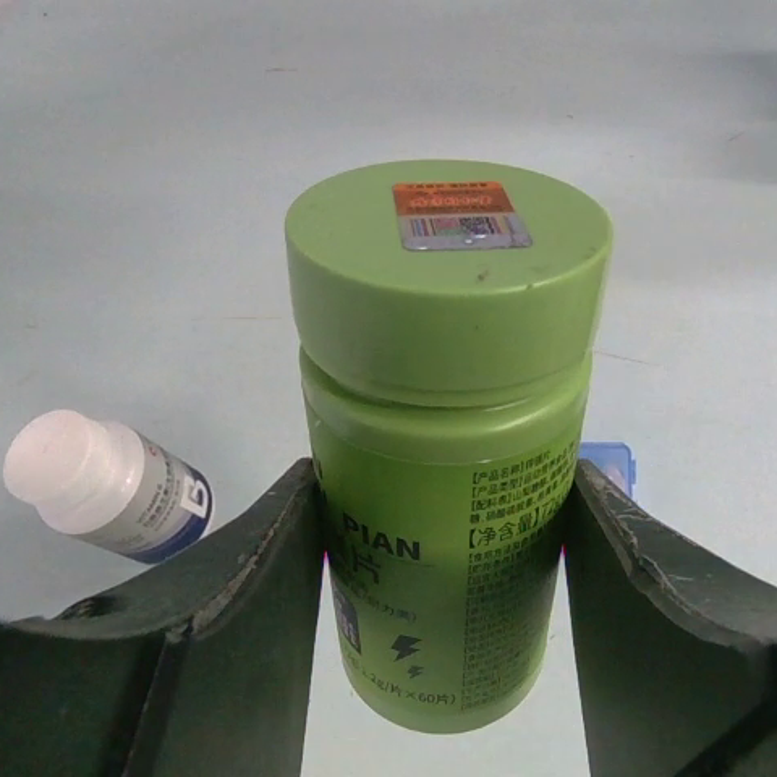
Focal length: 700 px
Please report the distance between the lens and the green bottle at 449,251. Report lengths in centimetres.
Approximately 9.7 centimetres
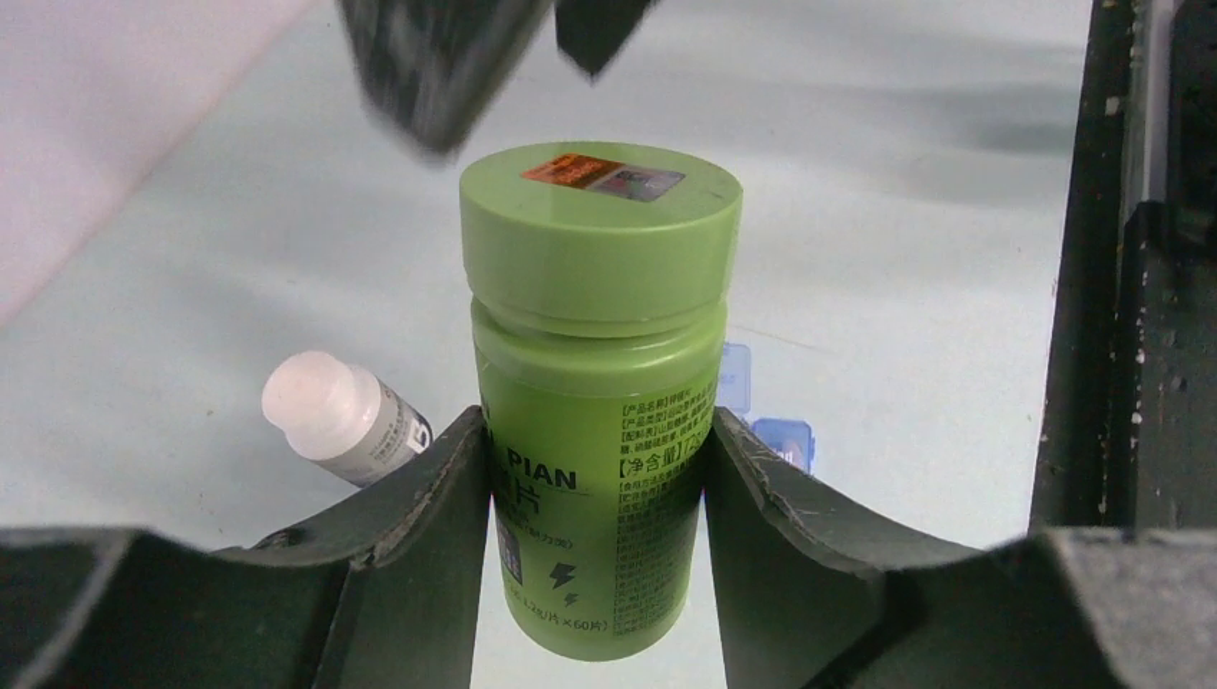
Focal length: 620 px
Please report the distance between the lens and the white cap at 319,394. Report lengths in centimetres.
Approximately 27.5 centimetres
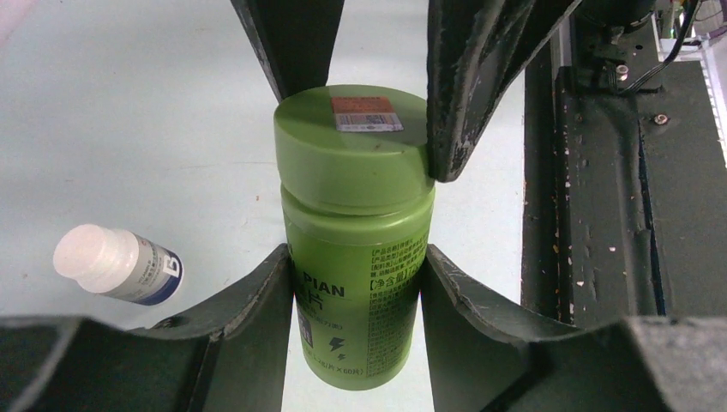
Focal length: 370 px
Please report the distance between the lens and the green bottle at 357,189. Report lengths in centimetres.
Approximately 9.4 centimetres
